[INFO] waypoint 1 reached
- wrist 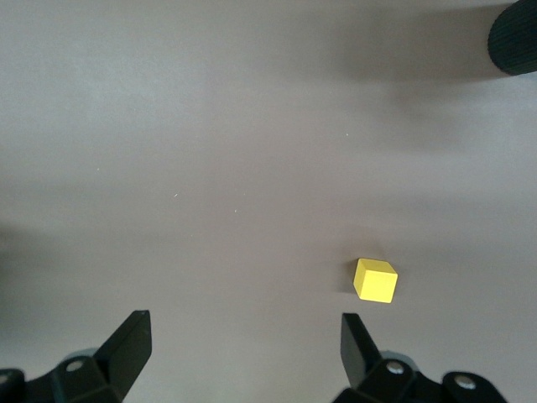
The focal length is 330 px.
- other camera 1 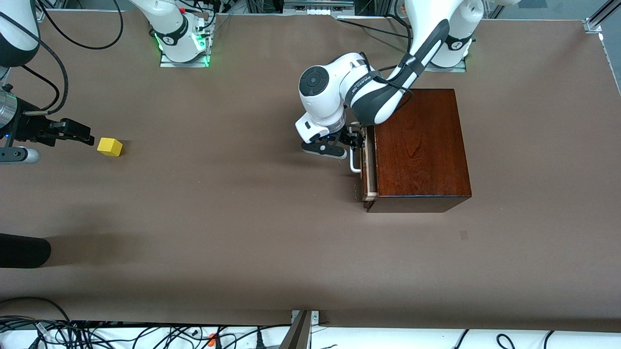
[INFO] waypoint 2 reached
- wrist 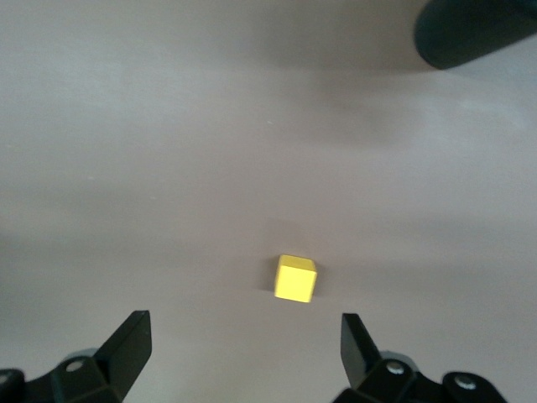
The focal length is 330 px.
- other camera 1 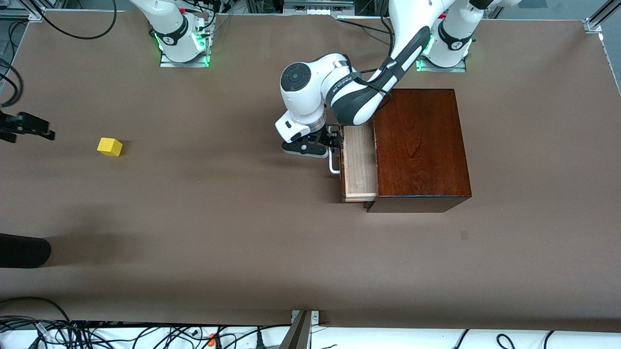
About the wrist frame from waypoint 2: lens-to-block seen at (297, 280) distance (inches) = 18
